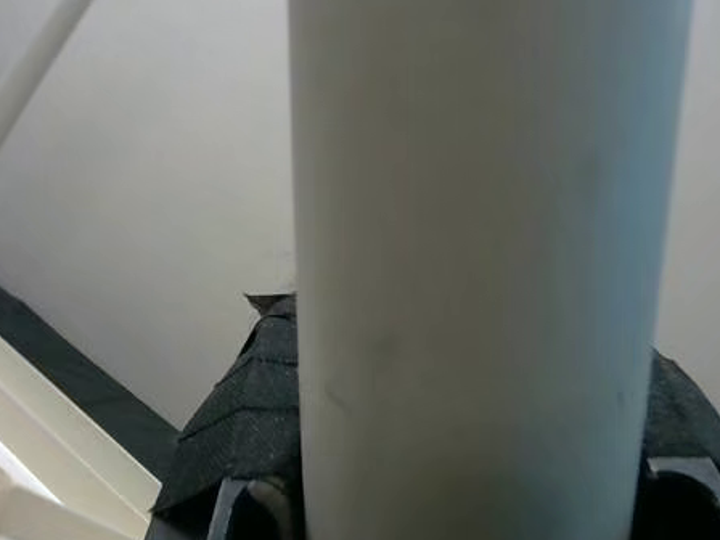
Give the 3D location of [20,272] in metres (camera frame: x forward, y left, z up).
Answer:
(0.880, 0.453, -0.003)

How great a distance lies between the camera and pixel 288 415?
0.227 feet

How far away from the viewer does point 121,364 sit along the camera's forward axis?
857 mm

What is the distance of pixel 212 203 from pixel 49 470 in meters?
0.41

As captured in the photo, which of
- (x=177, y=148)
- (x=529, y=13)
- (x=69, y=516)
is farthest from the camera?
(x=177, y=148)

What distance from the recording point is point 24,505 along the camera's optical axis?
455 millimetres

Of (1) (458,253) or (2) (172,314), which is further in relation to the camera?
(2) (172,314)

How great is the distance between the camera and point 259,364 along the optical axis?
0.08 metres

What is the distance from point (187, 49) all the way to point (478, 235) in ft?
2.88

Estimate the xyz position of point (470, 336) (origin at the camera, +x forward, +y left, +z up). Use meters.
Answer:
(0.055, -0.009, -0.006)

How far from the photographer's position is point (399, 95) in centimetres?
5.1

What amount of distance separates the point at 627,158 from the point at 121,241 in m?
0.87

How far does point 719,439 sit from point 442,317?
0.120ft

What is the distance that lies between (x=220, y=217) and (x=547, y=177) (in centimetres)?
81.6

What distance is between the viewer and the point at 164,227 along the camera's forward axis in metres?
0.85

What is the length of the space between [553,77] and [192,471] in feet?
0.17

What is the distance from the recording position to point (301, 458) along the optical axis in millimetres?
64

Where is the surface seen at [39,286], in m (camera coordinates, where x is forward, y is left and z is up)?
(0.876, 0.426, -0.022)

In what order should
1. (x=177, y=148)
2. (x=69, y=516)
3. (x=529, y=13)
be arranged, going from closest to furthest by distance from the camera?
(x=529, y=13) < (x=69, y=516) < (x=177, y=148)

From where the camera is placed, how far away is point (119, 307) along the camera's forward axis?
2.822 feet

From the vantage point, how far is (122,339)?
0.86m

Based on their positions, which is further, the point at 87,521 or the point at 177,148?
the point at 177,148

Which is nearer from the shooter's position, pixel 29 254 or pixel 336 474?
pixel 336 474
